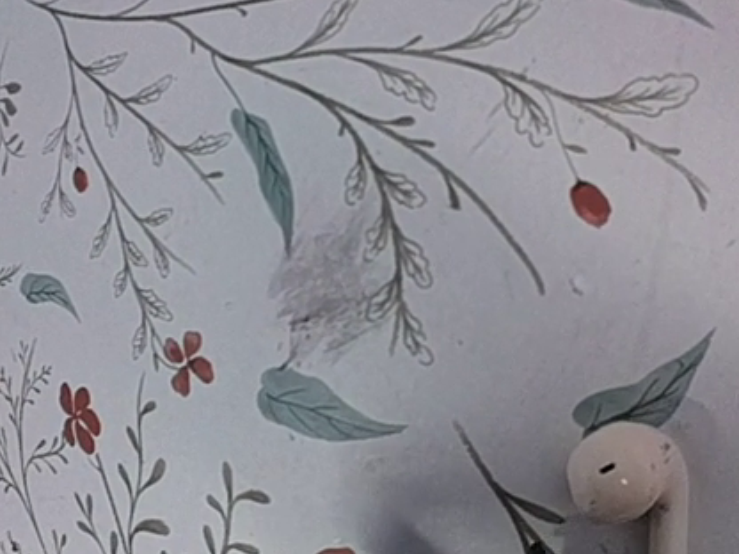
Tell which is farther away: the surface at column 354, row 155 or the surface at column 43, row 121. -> The surface at column 43, row 121.
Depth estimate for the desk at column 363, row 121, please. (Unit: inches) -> 4.5 inches.
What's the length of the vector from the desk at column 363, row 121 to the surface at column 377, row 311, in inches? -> 1.4 inches.
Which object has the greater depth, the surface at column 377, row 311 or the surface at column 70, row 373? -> The surface at column 70, row 373.
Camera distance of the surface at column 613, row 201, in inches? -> 3.7 inches.
